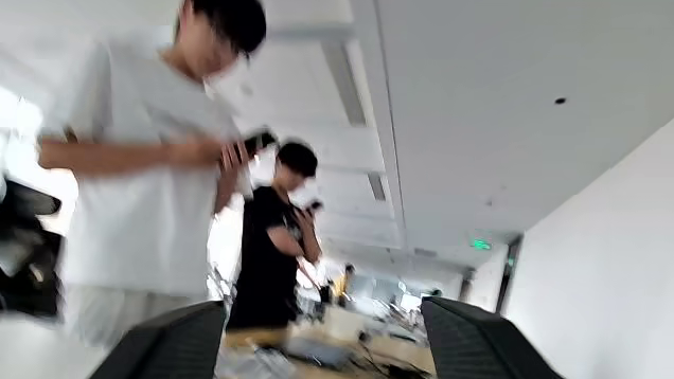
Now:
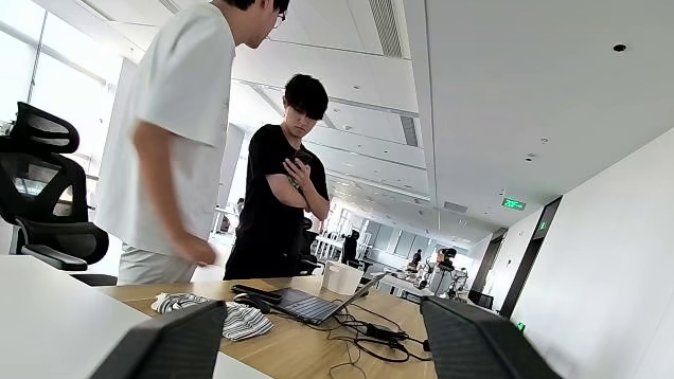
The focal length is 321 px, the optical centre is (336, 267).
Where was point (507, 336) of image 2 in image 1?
on the gripper
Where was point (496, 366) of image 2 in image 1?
on the gripper
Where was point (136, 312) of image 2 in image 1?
hidden
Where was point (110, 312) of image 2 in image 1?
hidden
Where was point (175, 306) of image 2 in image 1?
hidden
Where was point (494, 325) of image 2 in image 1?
on the gripper
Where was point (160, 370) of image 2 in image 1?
on the gripper
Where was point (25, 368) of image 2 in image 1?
out of view
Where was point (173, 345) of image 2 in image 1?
on the gripper
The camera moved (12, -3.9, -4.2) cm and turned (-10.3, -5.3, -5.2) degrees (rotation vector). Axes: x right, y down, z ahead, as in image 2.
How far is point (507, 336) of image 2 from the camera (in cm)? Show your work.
In image 1: it moves with the camera, so can't triangulate
Depth ≈ 6.8 cm
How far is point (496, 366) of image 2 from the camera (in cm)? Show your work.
In image 1: it moves with the camera, so can't triangulate
Depth ≈ 6.5 cm
